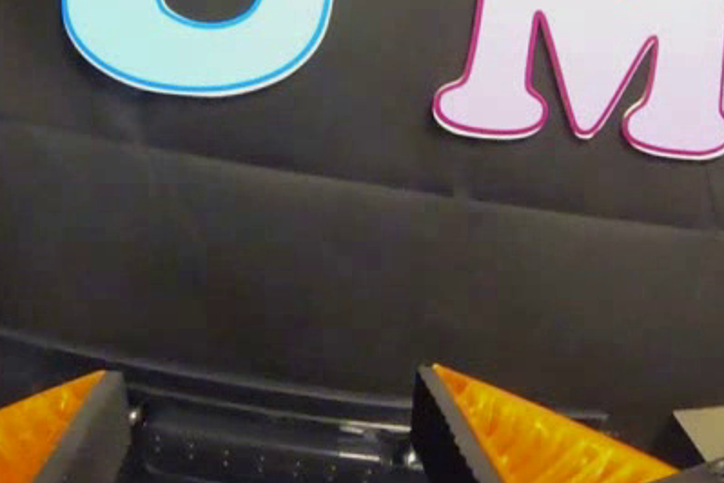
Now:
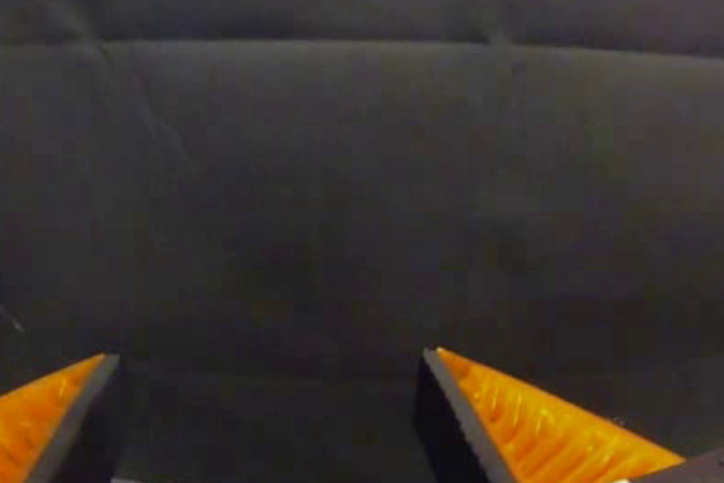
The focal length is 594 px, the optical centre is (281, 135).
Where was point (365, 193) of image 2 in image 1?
[334, 295]
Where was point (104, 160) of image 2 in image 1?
[129, 239]
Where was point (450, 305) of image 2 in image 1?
[385, 390]
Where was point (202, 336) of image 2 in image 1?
[177, 390]
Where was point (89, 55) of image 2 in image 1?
[136, 154]
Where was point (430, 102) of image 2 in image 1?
[397, 233]
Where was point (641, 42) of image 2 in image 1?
[572, 204]
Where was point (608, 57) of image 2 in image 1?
[543, 213]
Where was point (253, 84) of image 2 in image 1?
[263, 200]
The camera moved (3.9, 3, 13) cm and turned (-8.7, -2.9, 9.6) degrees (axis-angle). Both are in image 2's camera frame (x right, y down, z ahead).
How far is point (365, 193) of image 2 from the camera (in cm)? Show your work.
Same point in image 1: (334, 295)
Lens distortion: too large to triangulate
Depth ~ 47.7 cm
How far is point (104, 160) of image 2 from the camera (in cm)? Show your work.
Same point in image 1: (129, 239)
Lens distortion: too large to triangulate
Depth ~ 50.0 cm
